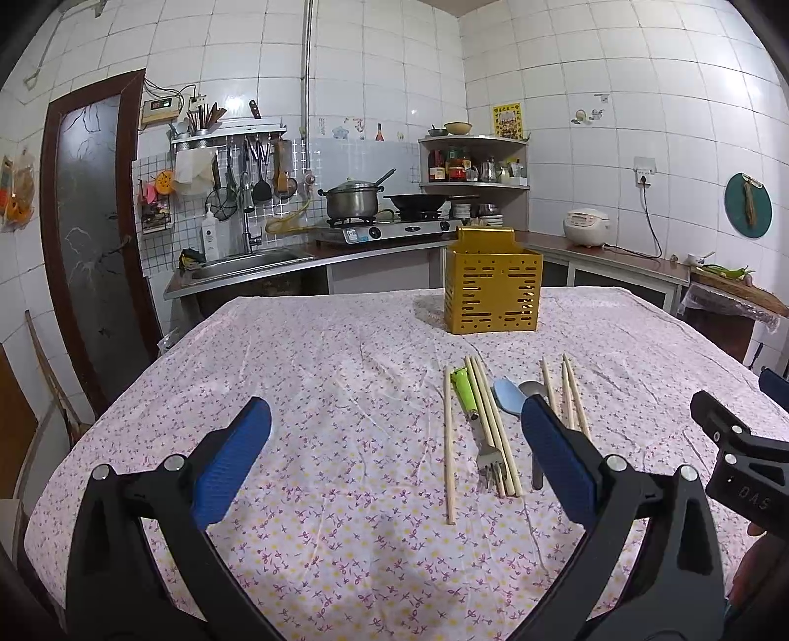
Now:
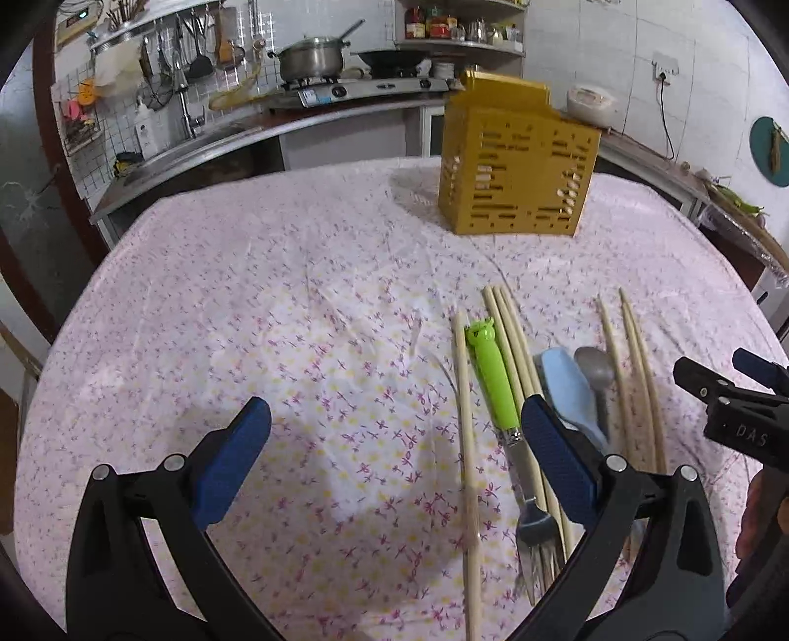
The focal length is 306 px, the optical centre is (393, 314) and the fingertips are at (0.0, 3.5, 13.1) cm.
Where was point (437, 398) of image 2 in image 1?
[433, 401]
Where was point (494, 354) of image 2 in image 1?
[466, 382]
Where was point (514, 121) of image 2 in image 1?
[483, 258]
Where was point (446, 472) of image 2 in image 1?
[435, 430]
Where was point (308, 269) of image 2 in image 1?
[362, 347]
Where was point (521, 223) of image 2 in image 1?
[495, 324]
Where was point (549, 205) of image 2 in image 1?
[513, 310]
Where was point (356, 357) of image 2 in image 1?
[389, 384]
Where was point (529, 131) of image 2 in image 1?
[493, 263]
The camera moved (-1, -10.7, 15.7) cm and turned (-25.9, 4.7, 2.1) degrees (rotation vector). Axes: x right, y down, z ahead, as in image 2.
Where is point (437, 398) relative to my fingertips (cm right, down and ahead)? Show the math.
Match in image 1: (433, 401)
Lens distortion: small
Corrected for the turn = (433, 401) rotated by (25.9, -4.7, -2.1) degrees = (407, 259)
Disparity in y = 259 - 398 = -139 px
Pixels from centre = 259 - 314 = -55 px
Depth = (focal length × move down - pixels from centre × move ahead) / disparity = (306 × (-10.7) - (-55) × 15.7) / (-139) = (-3274.2 - (-863.5)) / (-139) = -2410.7 / (-139) = 17.3 cm
Right of the camera ≈ 2.6 cm
Down from the camera ≈ 4.9 cm
Offset = (right, down, depth) - fingertips = (2.6, 4.9, 17.3) - (0.0, 3.5, 13.1) = (2.6, 1.4, 4.2) cm
If I closed now, would that point be between the fingertips? no
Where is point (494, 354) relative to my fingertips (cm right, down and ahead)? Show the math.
Match in image 1: (466, 382)
Lens distortion: small
Corrected for the turn = (466, 382) rotated by (25.9, -4.7, -2.1) degrees = (440, 239)
Disparity in y = 239 - 354 = -115 px
Pixels from centre = 239 - 314 = -75 px
Depth = (focal length × move down - pixels from centre × move ahead) / disparity = (306 × (-10.7) - (-75) × 15.7) / (-115) = (-3274.2 - (-1177.5)) / (-115) = -2096.7 / (-115) = 18.2 cm
Right of the camera ≈ 6.3 cm
Down from the camera ≈ 2.5 cm
Offset = (right, down, depth) - fingertips = (6.3, 2.5, 18.2) - (0.0, 3.5, 13.1) = (6.3, -1.0, 5.1) cm
If I closed now, would that point be between the fingertips? no
